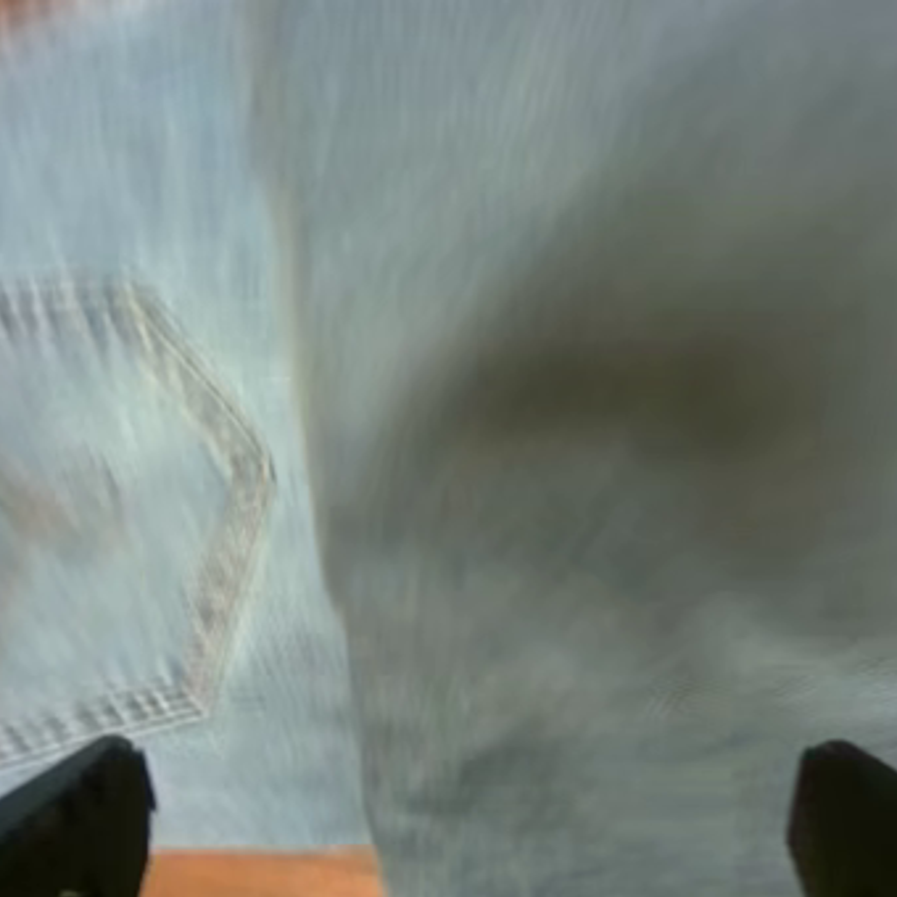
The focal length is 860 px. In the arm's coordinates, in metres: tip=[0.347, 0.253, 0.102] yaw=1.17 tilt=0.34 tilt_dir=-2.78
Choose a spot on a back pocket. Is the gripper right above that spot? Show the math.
Back pocket: at (17, 465)
Where the gripper would land: (585, 536)
Error right in the picture: about -0.160 m
Error up in the picture: about 0.009 m
Picture right, in the arm's axes = (cos(yaw), sin(yaw)) = (cos(1.17), sin(1.17)) = (0.390, 0.921)
Picture up, in the arm's axes = (-sin(yaw), cos(yaw)) = (-0.921, 0.390)
Move = error right * picture right + error up * picture up = -0.160 * (0.390, 0.921) + 0.009 * (-0.921, 0.390) = (-0.071, -0.144) m
Target = tip + move = (0.347, 0.253) + (-0.071, -0.144) = (0.276, 0.109) m
Length of the move = sqrt((-0.071)^2 + (-0.144)^2) = 0.161 m
Lined up (within 0.02 m)? 0.161 >= 0.02, so no
